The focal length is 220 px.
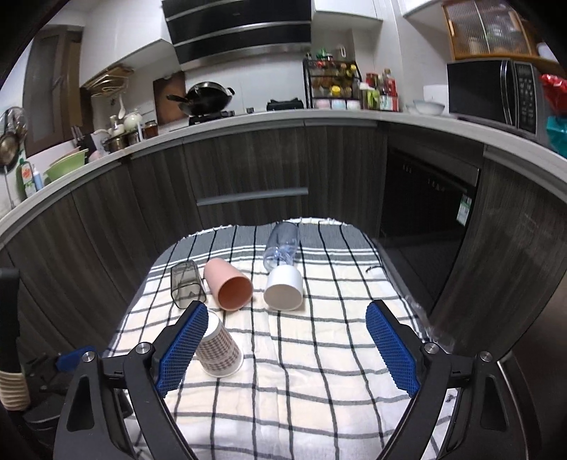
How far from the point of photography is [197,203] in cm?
108.5

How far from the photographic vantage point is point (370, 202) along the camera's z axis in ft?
3.629

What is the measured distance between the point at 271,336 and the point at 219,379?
114 millimetres

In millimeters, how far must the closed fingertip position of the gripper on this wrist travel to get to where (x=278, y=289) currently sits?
233

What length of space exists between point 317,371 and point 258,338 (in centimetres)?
11.2

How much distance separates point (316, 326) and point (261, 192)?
2.762 feet

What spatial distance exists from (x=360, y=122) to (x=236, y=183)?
678 mm

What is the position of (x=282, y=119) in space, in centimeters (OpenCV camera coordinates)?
(-2.0, -55.6, 87.1)

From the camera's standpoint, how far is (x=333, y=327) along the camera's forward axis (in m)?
0.343

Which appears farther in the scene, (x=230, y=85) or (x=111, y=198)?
(x=230, y=85)

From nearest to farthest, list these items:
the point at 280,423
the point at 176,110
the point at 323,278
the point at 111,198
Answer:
the point at 280,423, the point at 323,278, the point at 111,198, the point at 176,110

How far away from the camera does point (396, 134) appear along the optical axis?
0.786 meters

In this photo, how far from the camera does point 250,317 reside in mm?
374

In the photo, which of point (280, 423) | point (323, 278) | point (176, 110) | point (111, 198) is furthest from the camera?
point (176, 110)

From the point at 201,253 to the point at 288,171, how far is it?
635mm

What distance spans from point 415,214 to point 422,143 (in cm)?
28.6

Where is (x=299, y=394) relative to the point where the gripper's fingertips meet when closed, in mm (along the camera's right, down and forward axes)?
(17, 169, 117)

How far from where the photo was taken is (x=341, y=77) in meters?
1.042

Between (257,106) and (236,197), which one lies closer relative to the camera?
(236,197)

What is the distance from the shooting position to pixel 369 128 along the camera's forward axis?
89.1 centimetres

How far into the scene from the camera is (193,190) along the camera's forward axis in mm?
1042

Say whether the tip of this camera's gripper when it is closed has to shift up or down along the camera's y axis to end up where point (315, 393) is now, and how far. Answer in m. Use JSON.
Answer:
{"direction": "down", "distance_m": 0.169}

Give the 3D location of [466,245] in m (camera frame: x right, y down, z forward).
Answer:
(0.522, 0.006, 0.474)

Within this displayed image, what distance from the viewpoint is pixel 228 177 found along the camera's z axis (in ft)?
3.340

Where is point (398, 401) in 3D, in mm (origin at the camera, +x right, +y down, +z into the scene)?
(148, 209, 204)

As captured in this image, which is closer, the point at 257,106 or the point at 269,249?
the point at 269,249

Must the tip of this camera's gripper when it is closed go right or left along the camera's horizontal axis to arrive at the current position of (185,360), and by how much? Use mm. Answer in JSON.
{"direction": "left", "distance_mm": 46}
